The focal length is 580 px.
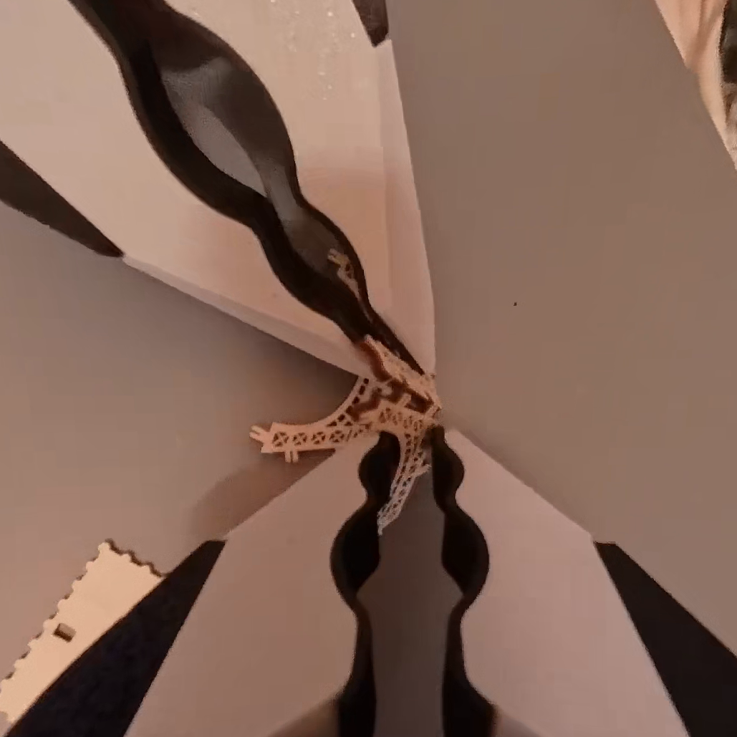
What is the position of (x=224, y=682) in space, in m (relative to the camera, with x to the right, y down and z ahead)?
(-0.018, 0.040, 0.067)

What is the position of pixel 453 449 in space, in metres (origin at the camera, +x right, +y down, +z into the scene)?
(0.018, 0.018, 0.120)

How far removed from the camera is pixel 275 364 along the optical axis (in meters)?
0.164

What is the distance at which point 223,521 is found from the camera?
151 millimetres

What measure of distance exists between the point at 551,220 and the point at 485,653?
15.3 cm

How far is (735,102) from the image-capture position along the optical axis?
9.90 inches

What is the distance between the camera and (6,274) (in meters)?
0.157

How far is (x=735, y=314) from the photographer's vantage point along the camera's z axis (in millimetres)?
199

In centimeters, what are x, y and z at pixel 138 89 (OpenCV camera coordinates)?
(-3.5, -4.1, 10.6)

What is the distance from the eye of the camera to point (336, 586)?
0.082m

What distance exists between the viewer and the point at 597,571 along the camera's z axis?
0.083 m

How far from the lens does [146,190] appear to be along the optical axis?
112 mm

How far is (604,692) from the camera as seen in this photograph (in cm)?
6.3
